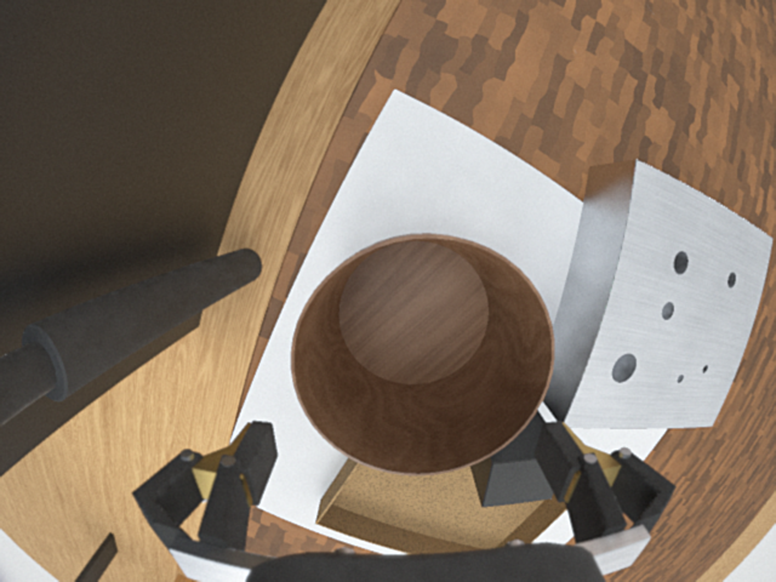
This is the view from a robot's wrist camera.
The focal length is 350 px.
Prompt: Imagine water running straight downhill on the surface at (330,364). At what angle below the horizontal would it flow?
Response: 83 deg

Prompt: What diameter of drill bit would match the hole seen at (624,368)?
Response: 21 millimetres

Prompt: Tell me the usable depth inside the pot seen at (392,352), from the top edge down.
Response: 87 millimetres

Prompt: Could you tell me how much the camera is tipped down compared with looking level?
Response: 77 deg

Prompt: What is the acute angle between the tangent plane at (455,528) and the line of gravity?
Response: 90 deg

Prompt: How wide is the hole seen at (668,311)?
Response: 13 millimetres

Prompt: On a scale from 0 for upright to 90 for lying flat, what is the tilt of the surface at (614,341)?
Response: 90 deg

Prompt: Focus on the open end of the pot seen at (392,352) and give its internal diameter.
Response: 122 millimetres

